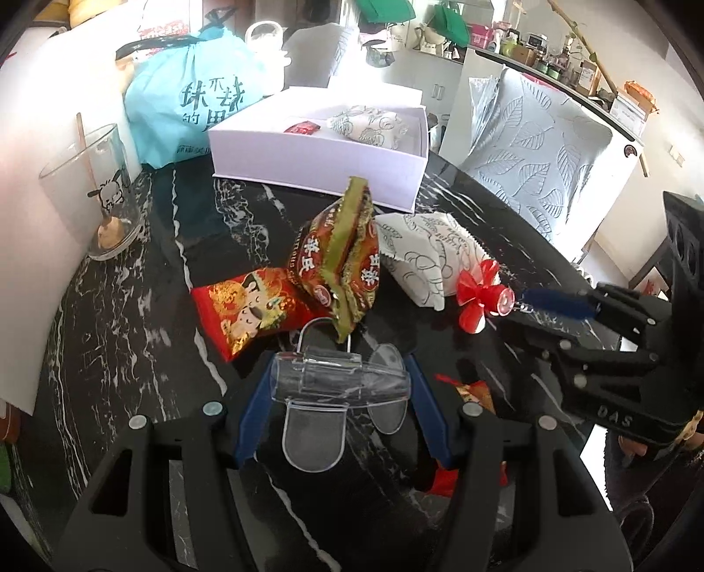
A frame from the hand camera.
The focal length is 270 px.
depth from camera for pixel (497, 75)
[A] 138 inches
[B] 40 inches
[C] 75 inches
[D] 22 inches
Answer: [B] 40 inches
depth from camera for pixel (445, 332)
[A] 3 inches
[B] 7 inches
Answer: [B] 7 inches
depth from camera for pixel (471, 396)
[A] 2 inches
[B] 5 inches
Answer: [B] 5 inches
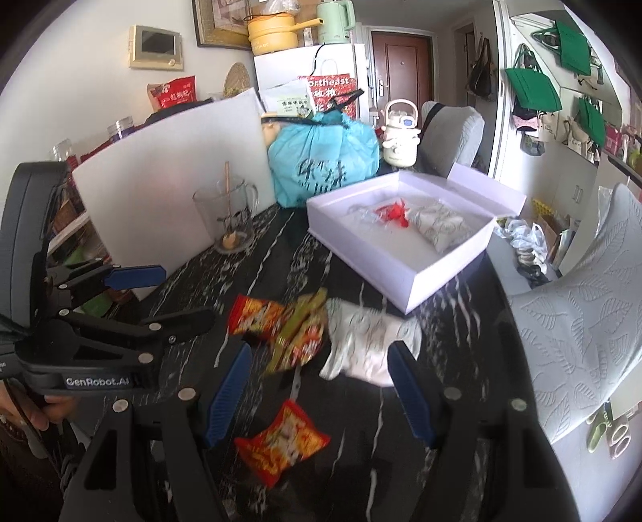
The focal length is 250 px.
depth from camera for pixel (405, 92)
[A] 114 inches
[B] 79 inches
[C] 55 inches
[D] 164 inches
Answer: [A] 114 inches
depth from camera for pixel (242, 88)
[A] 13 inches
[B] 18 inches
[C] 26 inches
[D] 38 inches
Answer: [C] 26 inches
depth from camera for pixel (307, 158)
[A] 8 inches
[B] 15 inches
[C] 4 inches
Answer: [B] 15 inches
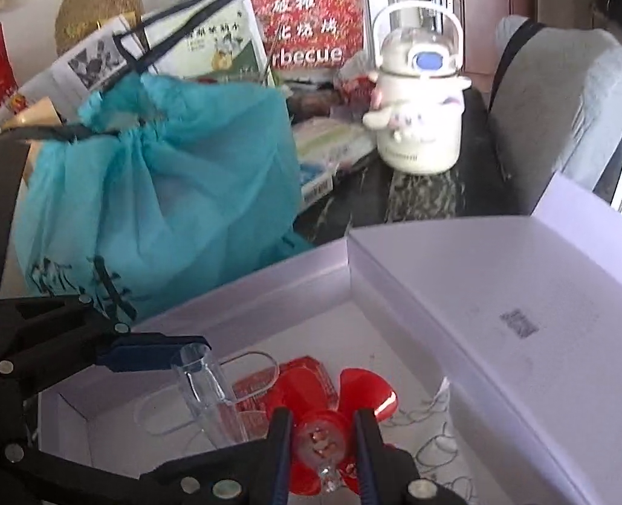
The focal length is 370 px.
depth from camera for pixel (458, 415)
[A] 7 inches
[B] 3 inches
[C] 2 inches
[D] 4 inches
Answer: [A] 7 inches
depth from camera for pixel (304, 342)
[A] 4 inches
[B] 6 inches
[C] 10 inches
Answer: [C] 10 inches
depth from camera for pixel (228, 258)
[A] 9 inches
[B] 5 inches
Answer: [A] 9 inches
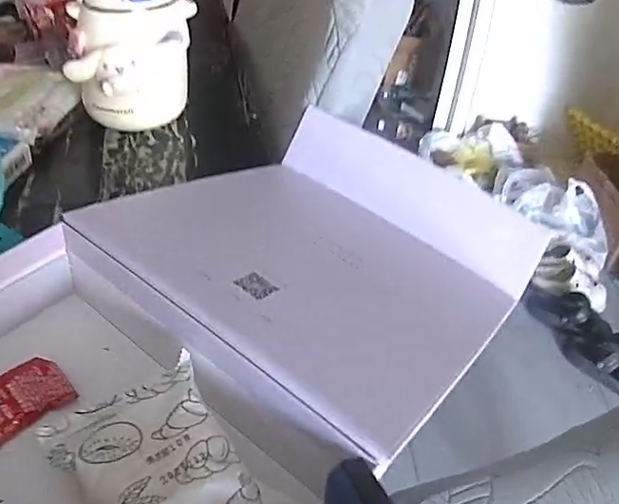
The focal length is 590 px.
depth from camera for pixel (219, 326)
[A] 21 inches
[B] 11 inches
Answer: [B] 11 inches
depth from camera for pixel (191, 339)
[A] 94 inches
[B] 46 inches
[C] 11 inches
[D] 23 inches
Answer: [C] 11 inches
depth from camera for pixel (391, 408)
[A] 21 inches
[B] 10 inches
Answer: [B] 10 inches
